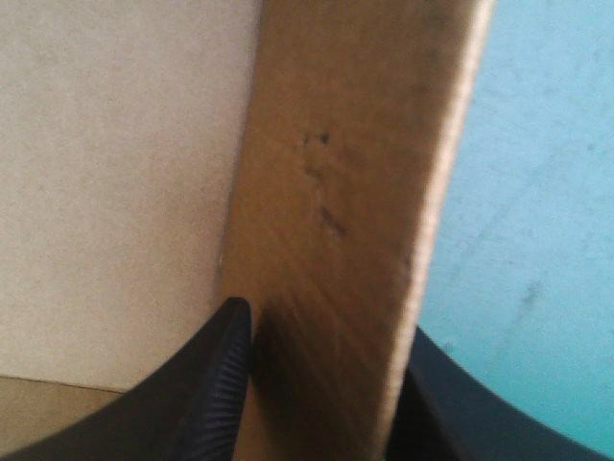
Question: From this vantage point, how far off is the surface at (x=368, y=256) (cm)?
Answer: Around 8 cm

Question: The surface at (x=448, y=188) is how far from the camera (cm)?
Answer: Around 17 cm

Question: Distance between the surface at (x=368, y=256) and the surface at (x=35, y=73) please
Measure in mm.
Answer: Around 131 mm

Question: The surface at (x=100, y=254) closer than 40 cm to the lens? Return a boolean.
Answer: True

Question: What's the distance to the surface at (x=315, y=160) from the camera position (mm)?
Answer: Around 102 mm

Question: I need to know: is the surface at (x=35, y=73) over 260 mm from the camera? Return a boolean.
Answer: False

